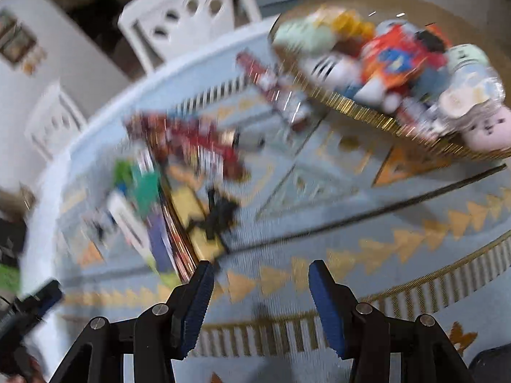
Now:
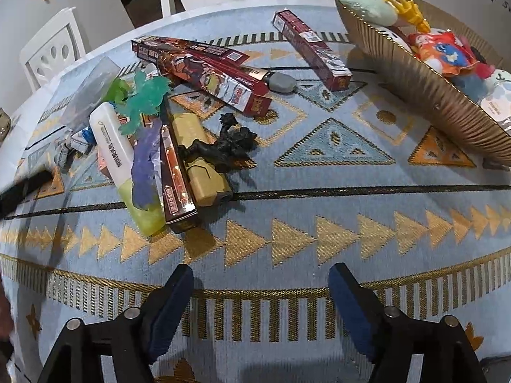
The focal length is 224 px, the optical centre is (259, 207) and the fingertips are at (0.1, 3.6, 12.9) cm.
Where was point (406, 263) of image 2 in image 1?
[375, 282]
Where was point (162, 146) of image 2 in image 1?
[167, 225]
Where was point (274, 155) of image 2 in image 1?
[253, 212]
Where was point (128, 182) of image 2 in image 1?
[150, 257]
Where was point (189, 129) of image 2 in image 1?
[185, 204]
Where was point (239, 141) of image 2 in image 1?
[223, 208]
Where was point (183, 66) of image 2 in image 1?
[167, 148]
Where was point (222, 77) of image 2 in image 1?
[198, 150]
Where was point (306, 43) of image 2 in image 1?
[264, 90]
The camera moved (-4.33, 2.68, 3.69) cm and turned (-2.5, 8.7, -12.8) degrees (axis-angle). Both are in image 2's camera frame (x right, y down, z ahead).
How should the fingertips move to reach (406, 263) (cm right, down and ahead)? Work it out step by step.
Match in image 1: (375, 282)
Lens distortion: too large to triangulate
Depth ~ 11.2 cm
Right of the camera ~ 9.0 cm
Down from the camera ~ 3.4 cm
Offset = (right, down, depth) - fingertips = (9.0, 3.4, 11.2) - (0.1, 3.6, 12.9) = (8.9, -0.2, -1.7) cm
Is that point where the fingertips would close? no
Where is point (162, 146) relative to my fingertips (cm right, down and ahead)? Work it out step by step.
Match in image 1: (167, 225)
Lens distortion: too large to triangulate
Depth ~ 13.1 cm
Right of the camera ~ -6.3 cm
Down from the camera ~ -4.0 cm
Offset = (right, down, depth) - fingertips = (-6.3, -4.0, 13.1) - (0.1, 3.6, 12.9) = (-6.4, -7.6, 0.2) cm
Is that point where the fingertips would close? no
